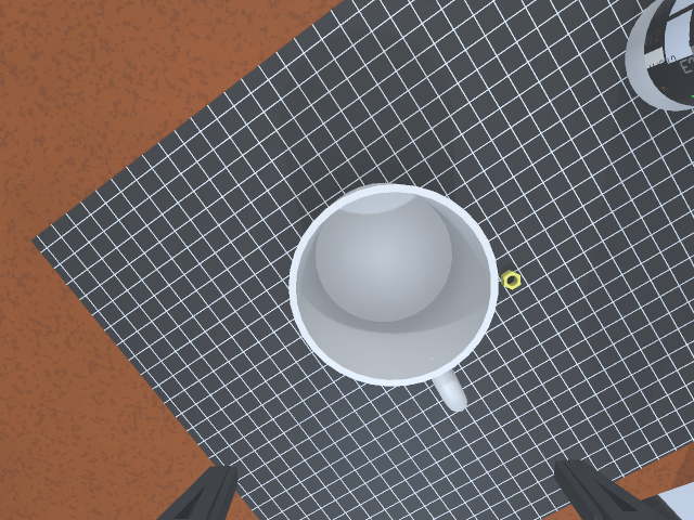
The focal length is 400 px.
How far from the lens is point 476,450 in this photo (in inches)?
10.43

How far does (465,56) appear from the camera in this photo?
21.9 centimetres

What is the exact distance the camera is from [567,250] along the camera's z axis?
0.24 metres

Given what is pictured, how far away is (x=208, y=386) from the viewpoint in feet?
0.86

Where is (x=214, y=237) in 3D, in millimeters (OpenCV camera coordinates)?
(-80, -13, 243)

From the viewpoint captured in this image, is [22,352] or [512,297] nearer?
[512,297]

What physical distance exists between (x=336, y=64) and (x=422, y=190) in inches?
4.26

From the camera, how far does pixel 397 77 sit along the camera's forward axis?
22.2 centimetres

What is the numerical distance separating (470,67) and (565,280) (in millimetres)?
135

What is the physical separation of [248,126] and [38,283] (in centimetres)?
16.8

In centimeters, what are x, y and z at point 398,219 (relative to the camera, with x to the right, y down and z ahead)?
(3.0, -2.4, 23.3)

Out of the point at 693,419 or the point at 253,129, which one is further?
the point at 693,419

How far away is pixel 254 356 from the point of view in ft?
0.84

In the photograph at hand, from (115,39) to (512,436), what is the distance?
13.27 inches

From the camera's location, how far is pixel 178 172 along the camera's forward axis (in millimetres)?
236

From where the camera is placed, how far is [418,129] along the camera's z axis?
22.7 centimetres

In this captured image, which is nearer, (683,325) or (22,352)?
(683,325)

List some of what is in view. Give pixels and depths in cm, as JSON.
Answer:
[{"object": "mug", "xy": [395, 287], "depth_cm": 24.1}, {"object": "nut", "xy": [514, 283], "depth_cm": 23.9}]
